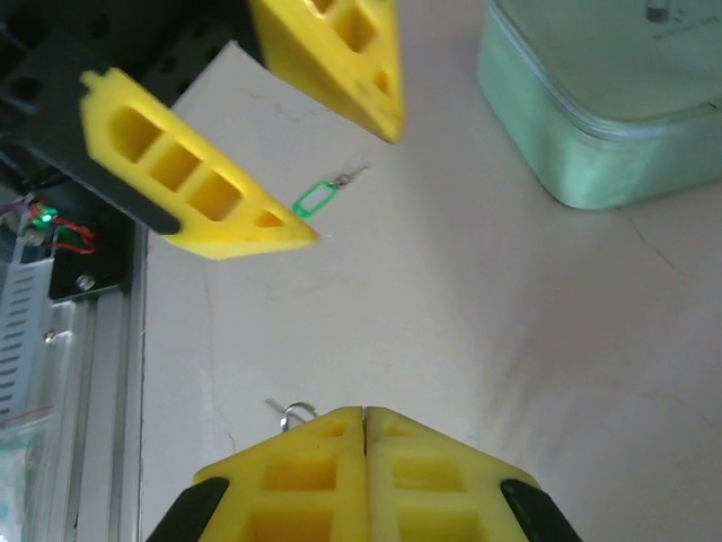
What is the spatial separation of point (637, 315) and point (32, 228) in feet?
1.66

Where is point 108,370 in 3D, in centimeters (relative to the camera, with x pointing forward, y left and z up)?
(34.6, 19.6, -7.9)

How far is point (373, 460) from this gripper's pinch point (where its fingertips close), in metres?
0.03

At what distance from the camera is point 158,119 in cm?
10.4

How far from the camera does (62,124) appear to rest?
0.329ft

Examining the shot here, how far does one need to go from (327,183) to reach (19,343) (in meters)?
0.29

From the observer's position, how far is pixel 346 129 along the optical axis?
45.2cm

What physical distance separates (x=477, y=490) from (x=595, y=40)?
0.40 meters

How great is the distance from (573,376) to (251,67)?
47.1 cm

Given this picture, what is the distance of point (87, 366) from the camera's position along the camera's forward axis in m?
0.35

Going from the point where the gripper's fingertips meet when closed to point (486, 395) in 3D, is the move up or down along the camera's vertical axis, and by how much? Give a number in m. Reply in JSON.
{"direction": "down", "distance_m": 0.053}

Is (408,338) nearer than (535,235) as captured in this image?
Yes

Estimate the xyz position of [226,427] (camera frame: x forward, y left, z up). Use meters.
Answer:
(0.314, 0.094, -0.111)

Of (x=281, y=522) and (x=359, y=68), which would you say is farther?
(x=359, y=68)

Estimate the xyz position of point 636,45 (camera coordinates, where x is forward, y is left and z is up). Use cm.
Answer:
(34.2, -21.7, 17.5)

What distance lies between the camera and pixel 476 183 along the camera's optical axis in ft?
1.31

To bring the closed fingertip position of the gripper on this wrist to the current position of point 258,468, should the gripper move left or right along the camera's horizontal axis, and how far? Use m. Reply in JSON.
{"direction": "left", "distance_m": 0.016}

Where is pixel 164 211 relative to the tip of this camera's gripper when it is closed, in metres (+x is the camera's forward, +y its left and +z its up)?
(0.013, 0.049, 0.048)

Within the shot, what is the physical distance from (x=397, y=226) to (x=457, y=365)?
0.13m

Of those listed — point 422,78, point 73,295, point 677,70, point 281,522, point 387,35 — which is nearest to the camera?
point 281,522

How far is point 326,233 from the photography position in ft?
1.28

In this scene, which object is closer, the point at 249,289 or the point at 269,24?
the point at 269,24

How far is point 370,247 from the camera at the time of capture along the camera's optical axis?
377 millimetres

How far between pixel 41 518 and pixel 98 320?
14.6 cm

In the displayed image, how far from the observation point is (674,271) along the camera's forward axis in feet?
1.11

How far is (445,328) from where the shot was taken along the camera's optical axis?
33.5 centimetres

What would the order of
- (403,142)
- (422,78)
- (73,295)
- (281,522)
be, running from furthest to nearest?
(422,78) > (403,142) > (73,295) > (281,522)
